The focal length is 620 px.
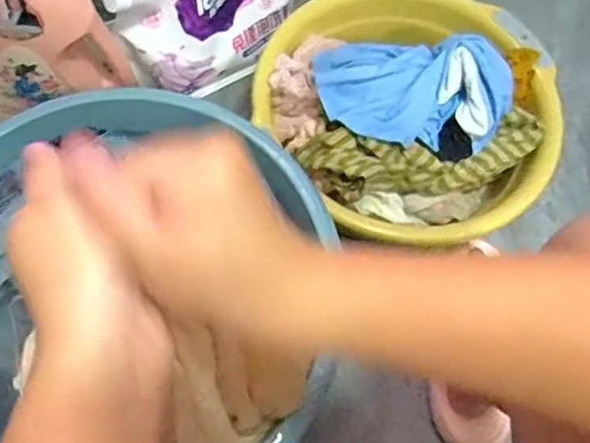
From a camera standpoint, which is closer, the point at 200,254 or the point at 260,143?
the point at 200,254

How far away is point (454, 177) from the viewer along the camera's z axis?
0.752 m

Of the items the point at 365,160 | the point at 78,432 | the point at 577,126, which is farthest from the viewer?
the point at 577,126

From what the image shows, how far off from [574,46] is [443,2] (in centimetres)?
47.4

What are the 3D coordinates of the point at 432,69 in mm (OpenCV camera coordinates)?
(152, -172, 716)

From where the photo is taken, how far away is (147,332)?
0.808ft

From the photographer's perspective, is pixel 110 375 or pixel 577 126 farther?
pixel 577 126

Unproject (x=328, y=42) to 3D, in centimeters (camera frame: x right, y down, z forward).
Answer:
(4.2, -23.9, 83.0)

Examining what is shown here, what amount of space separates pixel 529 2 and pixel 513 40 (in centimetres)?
42.4

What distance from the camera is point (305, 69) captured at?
78.3cm

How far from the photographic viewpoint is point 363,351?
265mm

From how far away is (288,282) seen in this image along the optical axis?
25.8cm

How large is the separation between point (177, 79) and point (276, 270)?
662 mm

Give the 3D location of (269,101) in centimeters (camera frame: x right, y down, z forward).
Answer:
(-3.4, -15.2, 77.9)

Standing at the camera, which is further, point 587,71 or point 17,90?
point 587,71

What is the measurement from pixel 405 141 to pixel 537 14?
2.087ft

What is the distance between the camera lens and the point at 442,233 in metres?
0.727

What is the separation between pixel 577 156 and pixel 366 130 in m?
0.398

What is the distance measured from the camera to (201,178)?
23.8 centimetres

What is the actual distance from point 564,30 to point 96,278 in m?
1.177

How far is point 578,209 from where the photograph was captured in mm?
926

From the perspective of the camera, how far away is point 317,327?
0.263 meters

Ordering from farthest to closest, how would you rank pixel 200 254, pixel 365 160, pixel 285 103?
pixel 285 103, pixel 365 160, pixel 200 254
